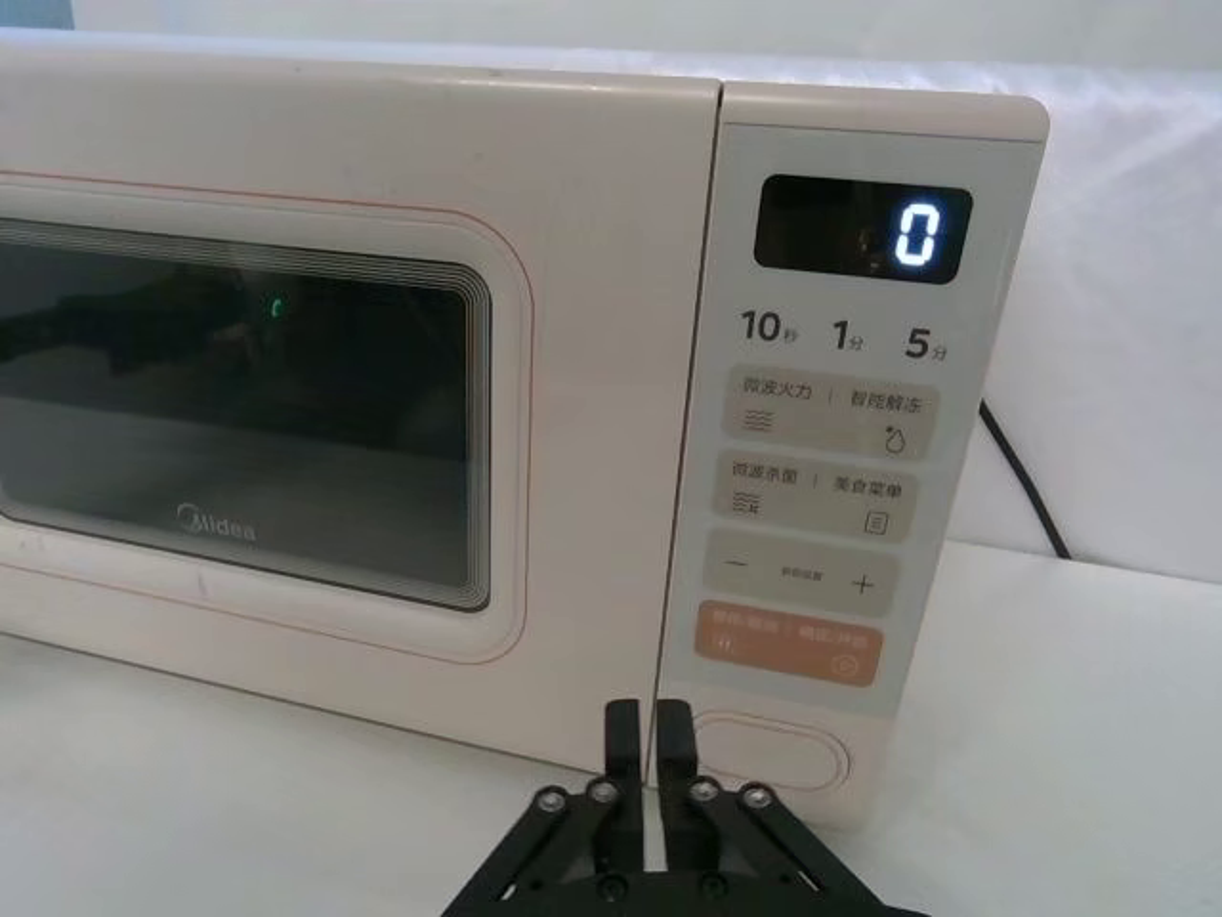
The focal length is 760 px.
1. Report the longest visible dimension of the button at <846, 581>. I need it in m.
0.06m
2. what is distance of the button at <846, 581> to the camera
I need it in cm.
23cm
